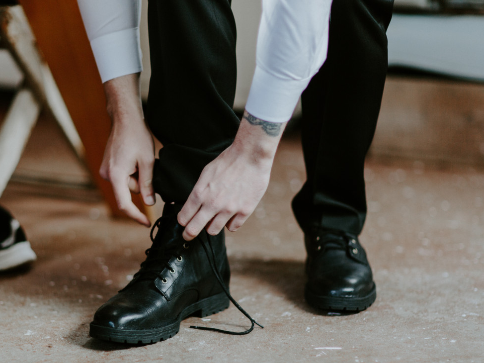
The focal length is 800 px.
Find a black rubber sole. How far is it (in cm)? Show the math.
Location: (163, 331)
Opposite edges: (91, 336), (229, 303)
Size in pixels = √((229 − 91)² + (336 − 303)²) = 142 px
Actual size ≈ 21.1 cm
Depth = focal length × actual size ÷ size in pixels = 800 × 21.1 ÷ 142 = 118.9 cm
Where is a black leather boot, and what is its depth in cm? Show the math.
Location: (168, 287)
Opposite edges: (103, 339), (223, 235)
Size in pixels = √((223 − 103)² + (339 − 235)²) = 159 px
Actual size ≈ 24.3 cm
Depth = focal length × actual size ÷ size in pixels = 800 × 24.3 ÷ 159 = 122.3 cm
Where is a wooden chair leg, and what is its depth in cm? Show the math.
Location: (34, 69)
Opposite edges: (1, 7), (82, 156)
Size in pixels = √((82 − 1)² + (156 − 7)²) = 170 px
Actual size ≈ 36.3 cm
Depth = focal length × actual size ÷ size in pixels = 800 × 36.3 ÷ 170 = 170.8 cm
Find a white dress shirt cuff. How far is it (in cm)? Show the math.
Location: (274, 96)
Opposite edges: (246, 102), (307, 86)
Size in pixels = √((307 − 246)² + (102 − 86)²) = 63 px
Actual size ≈ 8.7 cm
Depth = focal length × actual size ÷ size in pixels = 800 × 8.7 ÷ 63 = 110.5 cm
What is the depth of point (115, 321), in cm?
115.0
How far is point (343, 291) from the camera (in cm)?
129.6
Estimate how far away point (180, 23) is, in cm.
117.5
